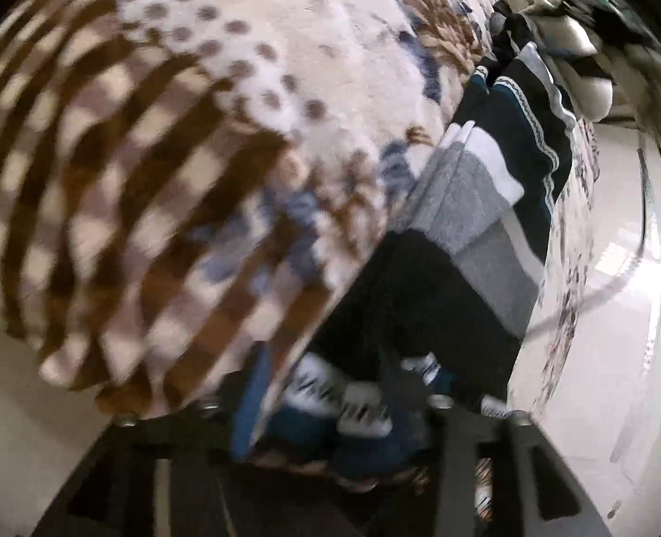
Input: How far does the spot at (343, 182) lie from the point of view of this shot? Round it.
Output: 12 centimetres
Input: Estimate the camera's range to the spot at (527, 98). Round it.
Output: 17 centimetres
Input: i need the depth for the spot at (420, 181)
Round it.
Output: 15 centimetres
